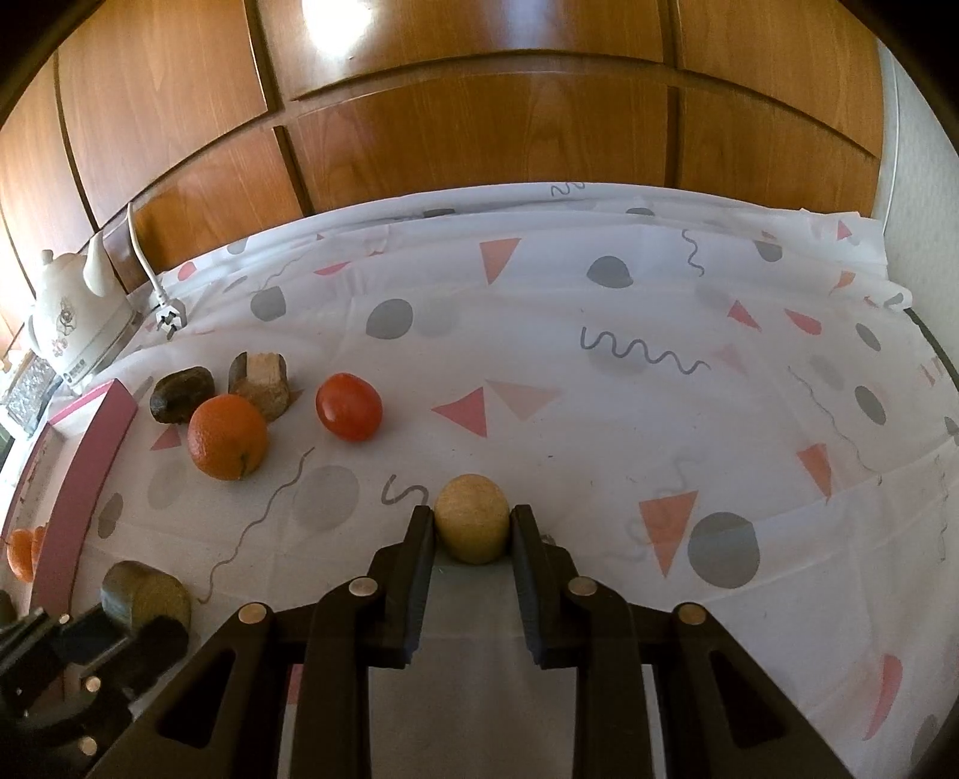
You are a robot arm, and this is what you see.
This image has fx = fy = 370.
Measured from the camera, the small yellow-brown round fruit seen at (471, 509) is 109 mm away.
The width across the small yellow-brown round fruit seen at (471, 509) works out to 23 mm.
